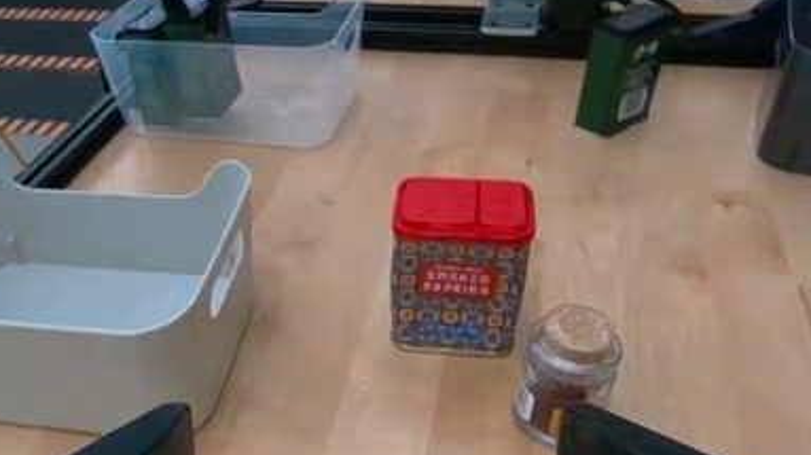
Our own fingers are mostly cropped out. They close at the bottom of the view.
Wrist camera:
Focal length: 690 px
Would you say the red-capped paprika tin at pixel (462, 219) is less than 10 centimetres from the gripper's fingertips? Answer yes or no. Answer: No
